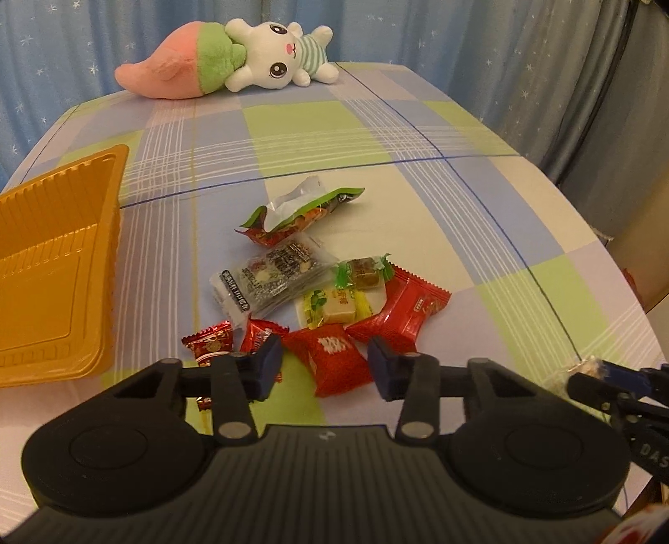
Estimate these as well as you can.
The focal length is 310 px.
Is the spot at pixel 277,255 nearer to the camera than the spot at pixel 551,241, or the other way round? The spot at pixel 277,255.
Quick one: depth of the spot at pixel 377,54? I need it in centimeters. 63.1 centimeters.
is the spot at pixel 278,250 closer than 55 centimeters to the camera Yes.
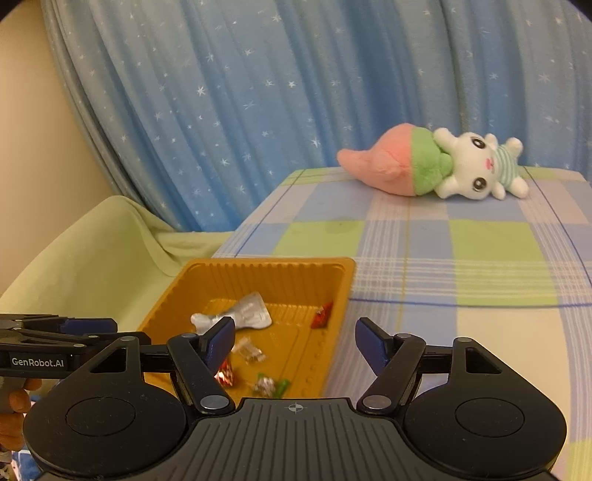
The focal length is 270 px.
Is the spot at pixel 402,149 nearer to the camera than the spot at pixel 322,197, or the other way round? The spot at pixel 402,149.
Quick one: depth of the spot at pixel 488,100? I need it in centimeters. 47.4 centimeters.
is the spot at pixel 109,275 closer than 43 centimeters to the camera No.
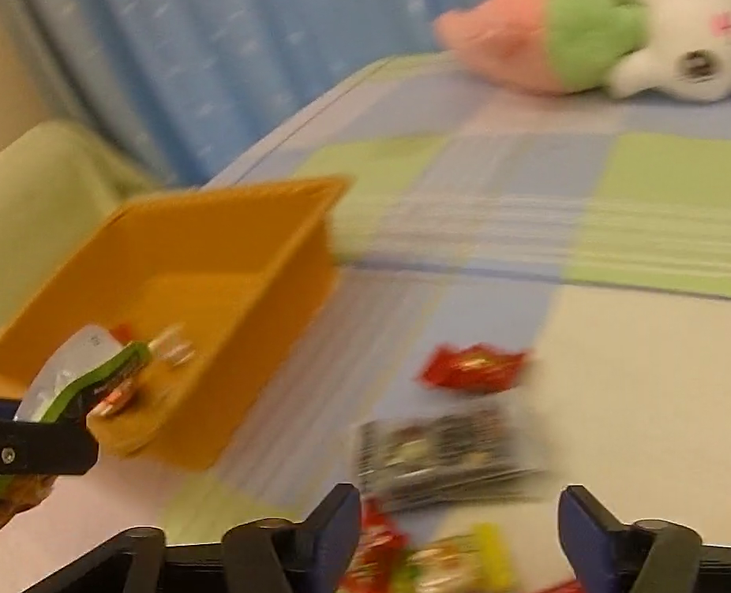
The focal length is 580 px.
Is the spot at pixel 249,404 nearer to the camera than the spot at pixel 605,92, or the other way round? The spot at pixel 249,404.
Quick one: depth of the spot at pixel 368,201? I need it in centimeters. 47.1 centimeters.
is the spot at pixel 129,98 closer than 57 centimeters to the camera No.
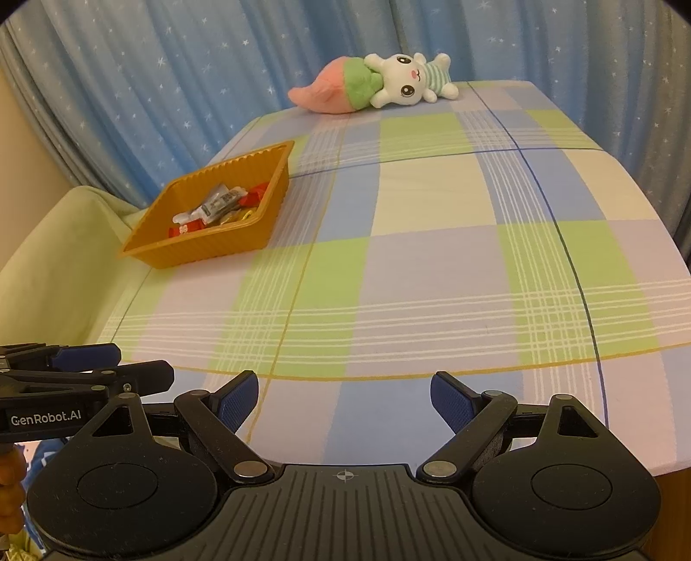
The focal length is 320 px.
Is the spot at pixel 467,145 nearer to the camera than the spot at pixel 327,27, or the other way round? The spot at pixel 467,145.
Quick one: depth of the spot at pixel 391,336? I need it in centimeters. 28.4 centimeters.
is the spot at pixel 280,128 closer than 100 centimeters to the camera Yes.
